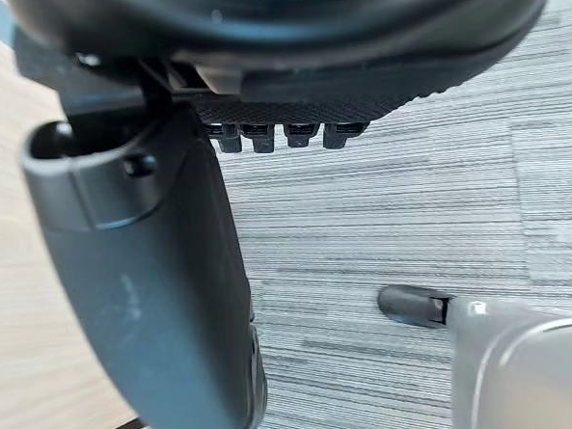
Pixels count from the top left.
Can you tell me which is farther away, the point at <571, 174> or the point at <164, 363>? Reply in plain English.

The point at <571, 174>, it's more distant.

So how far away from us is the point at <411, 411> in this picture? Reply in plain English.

It's about 521 millimeters away.

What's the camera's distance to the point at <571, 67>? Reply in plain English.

Close to 547 millimeters.

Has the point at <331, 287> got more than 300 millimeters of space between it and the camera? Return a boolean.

True

